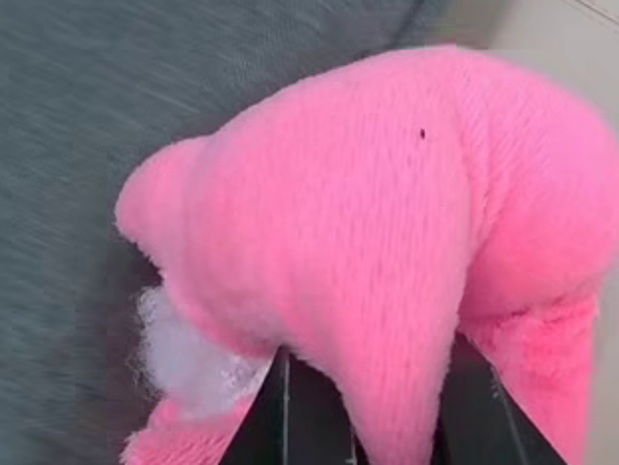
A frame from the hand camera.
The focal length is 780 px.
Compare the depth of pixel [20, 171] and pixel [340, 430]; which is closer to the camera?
pixel [340, 430]
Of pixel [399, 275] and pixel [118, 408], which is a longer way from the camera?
pixel [118, 408]
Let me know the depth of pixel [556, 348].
0.100m
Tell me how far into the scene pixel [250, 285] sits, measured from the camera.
0.082m
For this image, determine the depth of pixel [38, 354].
0.122m
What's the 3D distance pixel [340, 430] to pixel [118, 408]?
0.060m
